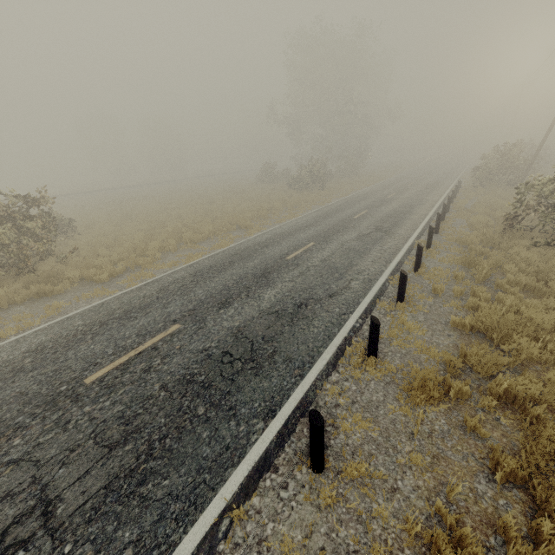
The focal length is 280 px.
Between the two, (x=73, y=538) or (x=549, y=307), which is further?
(x=549, y=307)

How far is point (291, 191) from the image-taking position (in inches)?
1091

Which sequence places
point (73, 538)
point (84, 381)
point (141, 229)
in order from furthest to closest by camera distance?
point (141, 229)
point (84, 381)
point (73, 538)

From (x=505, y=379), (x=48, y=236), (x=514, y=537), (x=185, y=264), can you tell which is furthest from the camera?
(x=48, y=236)

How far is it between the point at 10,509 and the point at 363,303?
7.41 meters

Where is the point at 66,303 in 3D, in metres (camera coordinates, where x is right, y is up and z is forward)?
(-6.96, -0.84, 9.14)

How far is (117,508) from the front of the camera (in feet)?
11.3

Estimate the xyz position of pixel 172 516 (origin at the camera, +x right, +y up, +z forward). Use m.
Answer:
(-1.28, -2.91, 3.38)

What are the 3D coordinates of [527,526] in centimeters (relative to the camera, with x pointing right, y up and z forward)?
(291, -290, 323)

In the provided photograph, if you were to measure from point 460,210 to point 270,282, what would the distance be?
1502 centimetres

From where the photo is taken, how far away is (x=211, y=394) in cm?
500

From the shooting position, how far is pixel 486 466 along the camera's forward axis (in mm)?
3840

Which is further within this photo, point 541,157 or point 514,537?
point 541,157

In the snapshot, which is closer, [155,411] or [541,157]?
[155,411]

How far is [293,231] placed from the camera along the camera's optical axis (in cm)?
1470

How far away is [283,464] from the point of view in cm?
399

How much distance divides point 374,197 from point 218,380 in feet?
69.1

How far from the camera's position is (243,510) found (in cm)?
351

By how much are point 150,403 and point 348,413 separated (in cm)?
343

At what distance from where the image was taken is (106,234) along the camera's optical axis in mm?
17375

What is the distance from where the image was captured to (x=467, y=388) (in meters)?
4.71
